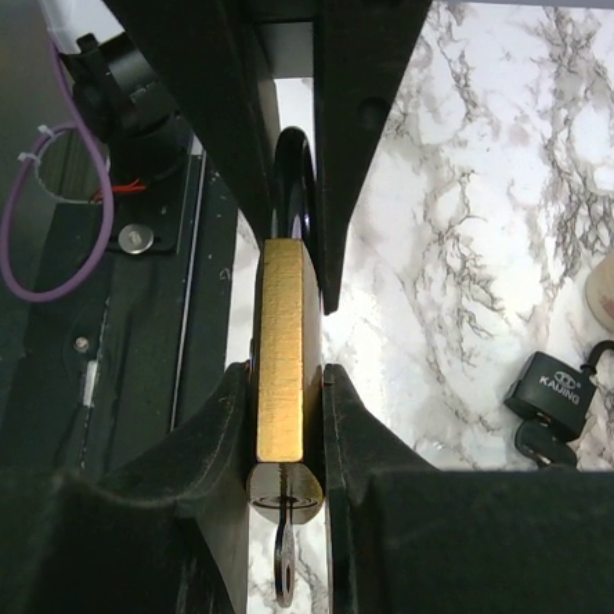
Question: Which way must you shift to be aligned with the black padlock located at x=555, y=387: left or right?
Answer: Right

Question: Guess how far the black padlock located at x=555, y=387 is from the lens. Give it in centimeters.
Answer: 40.3 cm

